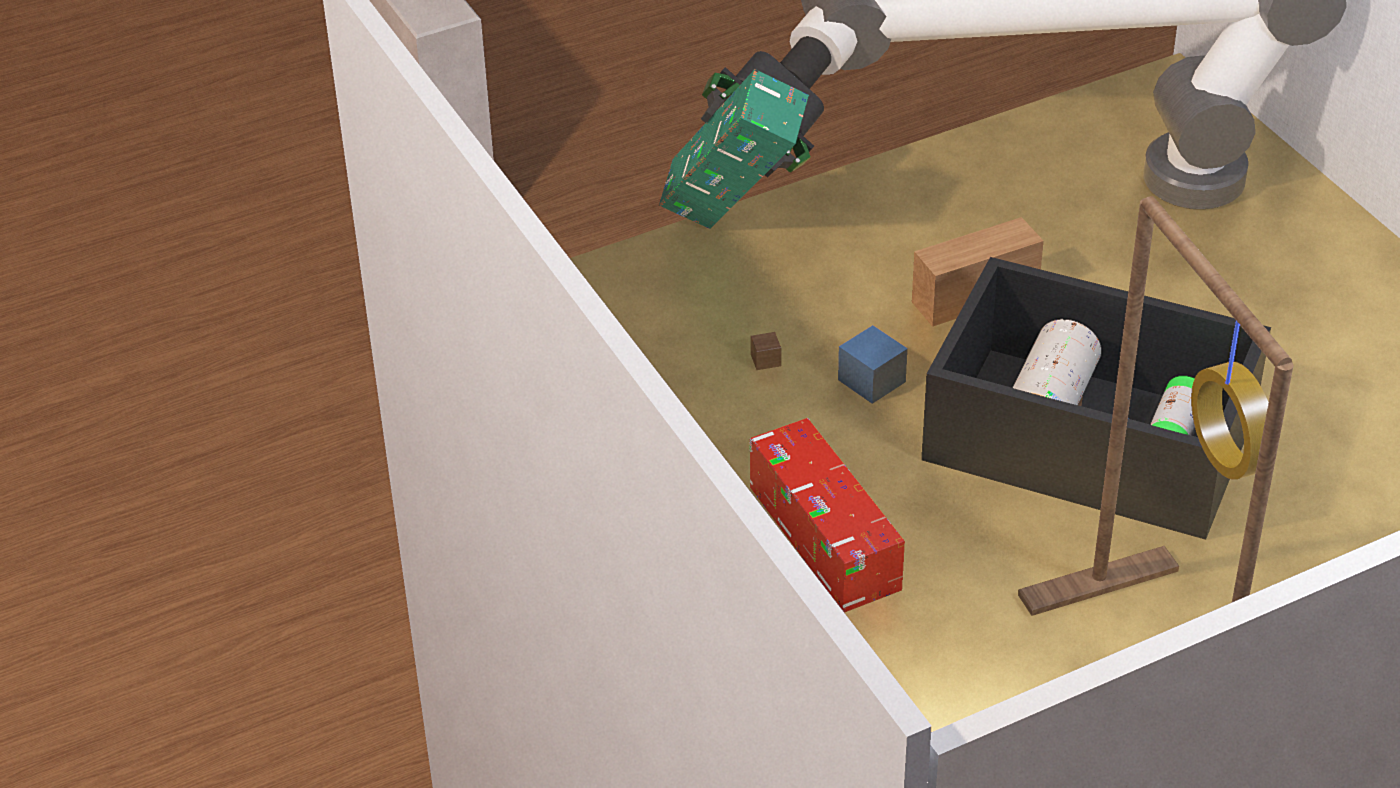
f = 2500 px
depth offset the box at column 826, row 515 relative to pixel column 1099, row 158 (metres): -0.53
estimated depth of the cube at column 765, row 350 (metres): 2.67
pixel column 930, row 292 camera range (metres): 2.71
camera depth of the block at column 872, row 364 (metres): 2.62
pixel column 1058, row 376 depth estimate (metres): 2.52
